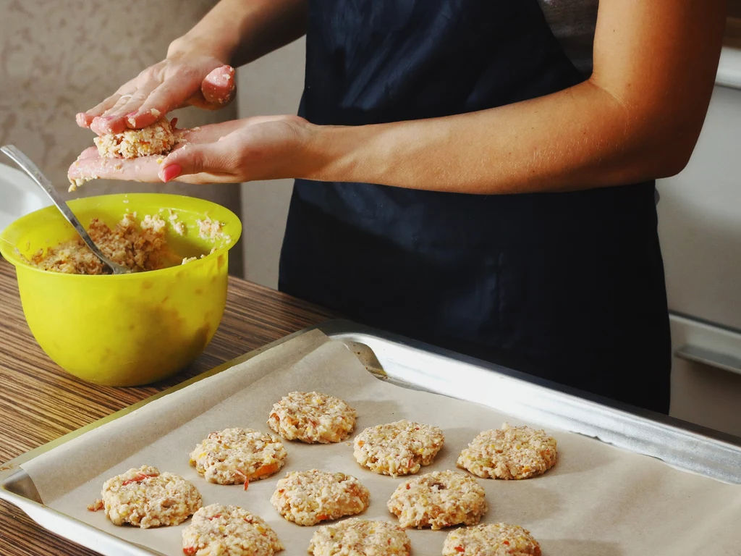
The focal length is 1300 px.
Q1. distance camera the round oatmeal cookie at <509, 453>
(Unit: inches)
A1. Roughly 36.3 in.

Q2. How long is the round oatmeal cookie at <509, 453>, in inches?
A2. Roughly 2.8 in.

